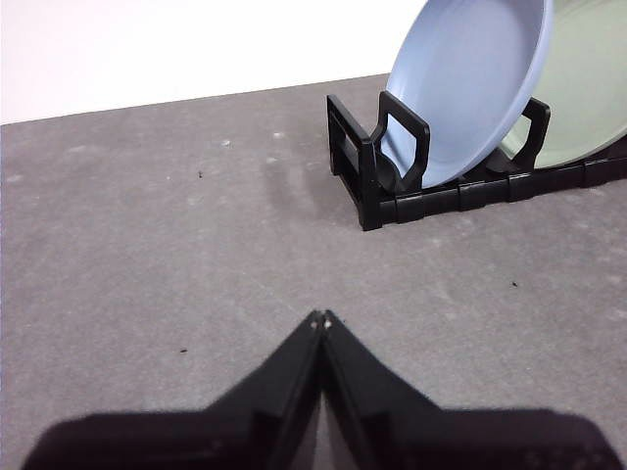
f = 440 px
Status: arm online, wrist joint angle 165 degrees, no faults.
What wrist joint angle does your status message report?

165 degrees

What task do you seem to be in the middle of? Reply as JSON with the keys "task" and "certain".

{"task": "possibly placing plates in a rack or taking them out", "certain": false}

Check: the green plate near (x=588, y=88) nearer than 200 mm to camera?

no

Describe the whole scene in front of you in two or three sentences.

A mostly bare grey surface with a few dark specks fills most of the view, with a bright white area behind it. Towards the upper right, a black rack holds two tilted plates, one pale blue and one pale green. The dark, blurry gripper is at the bottom of the view.

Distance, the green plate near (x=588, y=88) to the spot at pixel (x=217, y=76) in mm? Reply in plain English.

It comes to 512 mm.

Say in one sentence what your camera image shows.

A black rack holding a pale blue plate and a pale green plate stands on a grey surface, with the dark gripper in the foreground.

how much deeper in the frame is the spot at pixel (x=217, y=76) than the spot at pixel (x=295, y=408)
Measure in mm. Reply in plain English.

About 607 mm.

